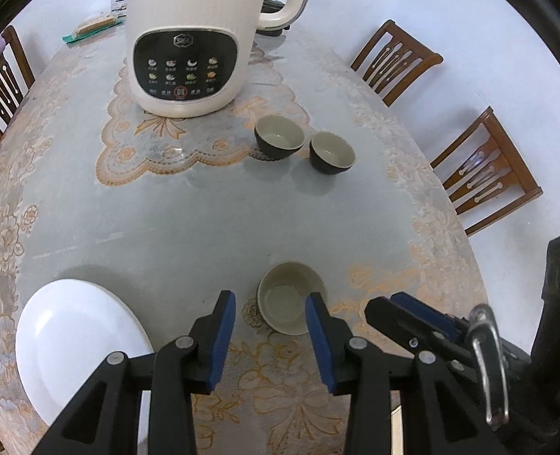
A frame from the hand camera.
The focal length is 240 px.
I need to know which is nearer the camera, pixel x=121, y=321 or the bowl near x=292, y=301.
a) the bowl near x=292, y=301 b) pixel x=121, y=321
b) pixel x=121, y=321
Is the separation between the white plate near x=82, y=343 and the camera under 9 cm?
a) No b) Yes
a) No
Is the camera closer to pixel x=387, y=135 than to pixel x=390, y=181?
a) No b) Yes
a) No
Tell me how far it is between the white plate near x=82, y=343 and pixel x=334, y=183.
a) 32 cm b) 19 cm c) 11 cm
a) 32 cm
Work out how far pixel x=219, y=262 is from the camera's viewpoint.
a) 20 cm b) 40 cm
a) 20 cm
How far away from the viewer does pixel x=334, y=183 sit?
a) 29 cm b) 15 cm
a) 29 cm
At what distance from the camera does pixel x=83, y=318 appear?
a) 8 cm b) 5 cm c) 22 cm d) 13 cm
d) 13 cm
What depth does the camera see pixel x=71, y=189 at?
a) 18 cm b) 32 cm
a) 18 cm
